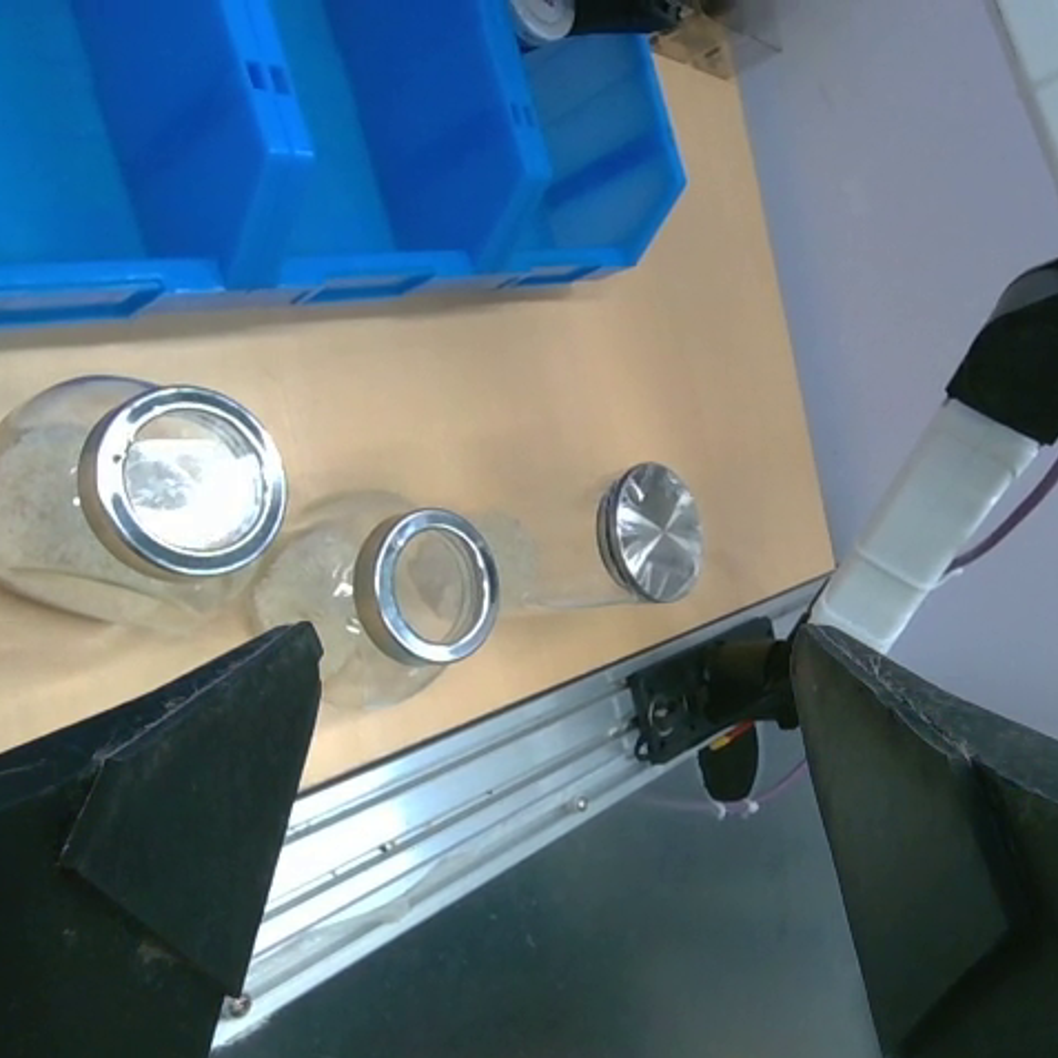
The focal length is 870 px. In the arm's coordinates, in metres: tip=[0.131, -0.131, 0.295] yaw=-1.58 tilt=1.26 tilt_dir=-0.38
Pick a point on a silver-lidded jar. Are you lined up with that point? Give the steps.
Silver-lidded jar: at (127, 500)
Going straight down, the gripper lands at: (26, 692)
Gap right in the image ≈ -0.005 m, ignoring height (the point only appears right of the landing spot because of the viewpoint)
Gap up in the image ≈ 0.059 m
Image right, in the arm's axes = (cos(yaw), sin(yaw)) = (cos(-1.58), sin(-1.58)) = (-0.009, -1.000)
Image up, in the arm's axes = (-sin(yaw), cos(yaw)) = (1.000, -0.009)
Move = gap right · image right + gap up · image up = -0.005 · (-0.009, -1.000) + 0.059 · (1.000, -0.009) = (0.059, 0.004) m
New position = tip + move = (0.131, -0.131) + (0.059, 0.004) = (0.190, -0.127) m
Distance to move = √(0.059² + 0.004²) = 0.059 m
Lined up (within 0.02 m)? 0.059 ≥ 0.02, so no
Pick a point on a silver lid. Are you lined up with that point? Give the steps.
Silver lid: at (429, 577)
Going straight down, the gripper lands at: (26, 692)
Gap right in the image ≈ 0.125 m
Gap up in the image ≈ 0.049 m
Image right, in the arm's axes = (cos(yaw), sin(yaw)) = (cos(-1.58), sin(-1.58)) = (-0.009, -1.000)
Image up, in the arm's axes = (-sin(yaw), cos(yaw)) = (1.000, -0.009)
Move = gap right · image right + gap up · image up = 0.125 · (-0.009, -1.000) + 0.049 · (1.000, -0.009) = (0.048, -0.125) m
New position = tip + move = (0.131, -0.131) + (0.048, -0.125) = (0.179, -0.256) m
Distance to move = √(0.048² + (-0.125)²) = 0.134 m
Lined up (within 0.02 m)? 0.134 ≥ 0.02, so no
